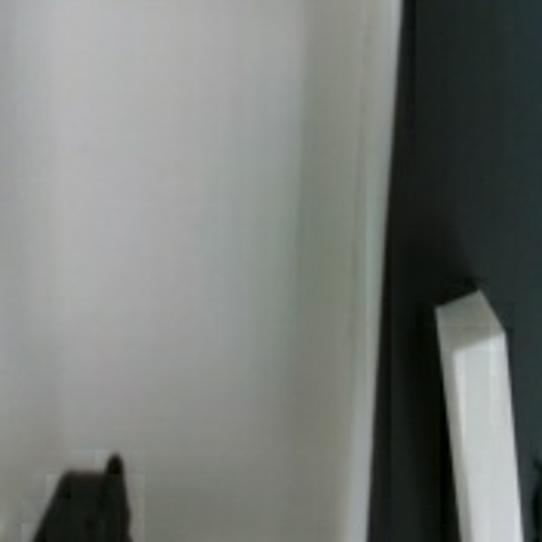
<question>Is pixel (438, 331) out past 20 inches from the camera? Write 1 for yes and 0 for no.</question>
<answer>0</answer>
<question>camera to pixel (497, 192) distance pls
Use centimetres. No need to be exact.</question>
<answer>Approx. 21 centimetres</answer>
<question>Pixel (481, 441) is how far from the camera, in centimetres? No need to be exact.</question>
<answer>Approx. 20 centimetres</answer>
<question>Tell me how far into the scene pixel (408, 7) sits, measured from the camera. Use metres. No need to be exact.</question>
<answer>Approx. 0.20 metres</answer>
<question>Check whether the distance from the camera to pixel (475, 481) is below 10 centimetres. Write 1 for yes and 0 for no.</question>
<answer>0</answer>
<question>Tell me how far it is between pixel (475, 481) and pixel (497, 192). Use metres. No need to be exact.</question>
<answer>Approx. 0.07 metres</answer>
